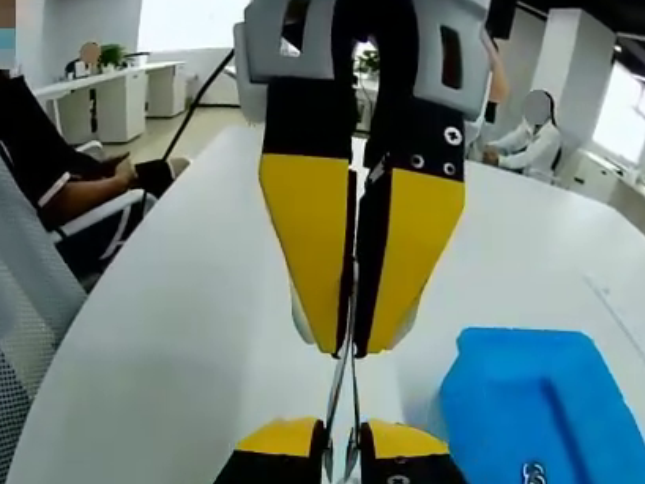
Is it more than 2000 mm from the camera to point (109,115)?
Yes

Depth check: is point (607,420) in front of point (393,265) from the camera's point of view?
No

How much farther from the camera is point (213,38) than point (630,259) in millimetres?
3294

Looking at this photo, is point (212,234) farther from the camera than point (182,276)?
Yes

